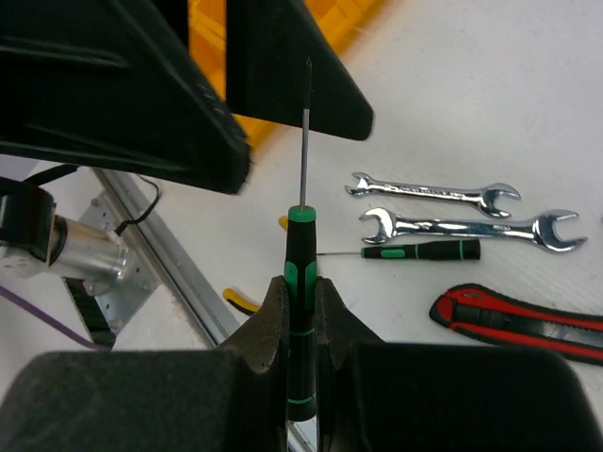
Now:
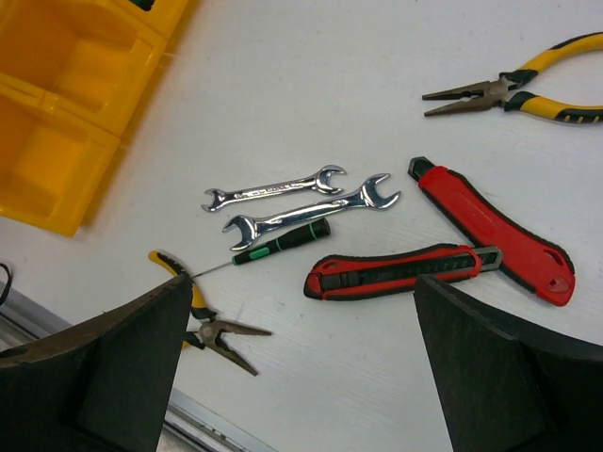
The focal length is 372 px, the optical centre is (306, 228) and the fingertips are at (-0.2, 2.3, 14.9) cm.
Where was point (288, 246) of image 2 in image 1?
[427, 257]
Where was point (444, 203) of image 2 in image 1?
out of view
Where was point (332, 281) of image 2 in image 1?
[468, 313]
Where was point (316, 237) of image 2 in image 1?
[462, 258]
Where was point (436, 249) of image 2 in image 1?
out of view
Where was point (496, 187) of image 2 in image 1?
out of view
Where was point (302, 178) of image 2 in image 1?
[465, 189]
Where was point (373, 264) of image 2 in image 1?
[524, 311]
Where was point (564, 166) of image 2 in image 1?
out of view
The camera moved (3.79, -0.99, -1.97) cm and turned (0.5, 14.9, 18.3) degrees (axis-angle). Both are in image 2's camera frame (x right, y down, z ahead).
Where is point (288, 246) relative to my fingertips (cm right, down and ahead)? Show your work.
Match in image 1: (427, 257)
Lens distortion: small
Without the rotation = (427, 257) rotated by (-0.5, -14.9, -18.3) degrees = (331, 236)
Shift in x = 331 - 288 = 43 px
Pixels from centre = 331 - 306 = 25 px
Depth = (focal length * move right - pixels from centre * move ahead) / shift = (372 * 3.79 - 25 * (-1.97)) / 43 = (1409.88 - (-49.25)) / 43 = 1459.13 / 43 = 33.9 cm
Right of the camera = (x - centre x) * depth / focal length = (288 - 306) * 33.9 / 372 = -1.6 cm
Down from the camera = (y - centre y) * depth / focal length = (246 - 228) * 33.9 / 372 = 1.6 cm
From the fingertips = (right, down, depth) - fingertips = (-1.6, 1.6, 33.9) - (-0.2, 2.3, 14.9) = (-1.4, -0.7, 19.0) cm
Between the fingers? no
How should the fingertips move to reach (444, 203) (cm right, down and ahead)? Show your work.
Match in image 1: out of view, so can't triangulate
Depth ≈ 30.3 cm
Right of the camera = (x - centre x) * depth / focal length = (444 - 306) * 30.3 / 372 = 11.2 cm
Down from the camera = (y - centre y) * depth / focal length = (203 - 228) * 30.3 / 372 = -2.0 cm
From the fingertips = (right, down, depth) - fingertips = (11.2, -2.0, 30.3) - (-0.2, 2.3, 14.9) = (11.4, -4.3, 15.4) cm
Between the fingers? no
